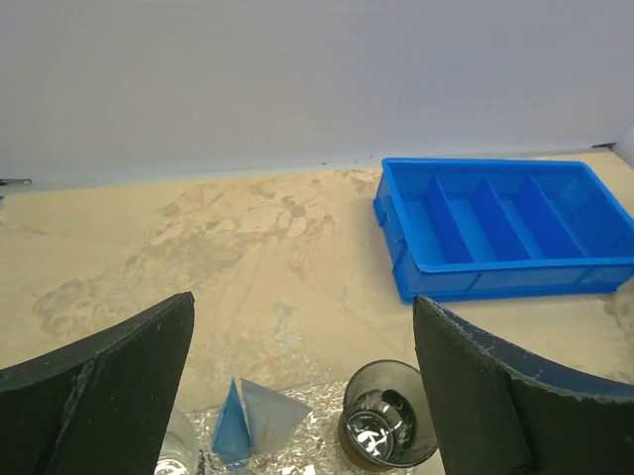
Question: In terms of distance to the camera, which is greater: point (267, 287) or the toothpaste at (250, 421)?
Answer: point (267, 287)

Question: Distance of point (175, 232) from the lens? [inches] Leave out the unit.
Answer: 20.9

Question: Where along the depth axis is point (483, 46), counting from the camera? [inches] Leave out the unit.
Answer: 23.1

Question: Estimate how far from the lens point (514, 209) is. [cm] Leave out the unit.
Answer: 63.9

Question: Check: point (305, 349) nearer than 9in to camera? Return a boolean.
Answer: False

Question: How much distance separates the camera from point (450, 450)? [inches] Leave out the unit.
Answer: 4.2

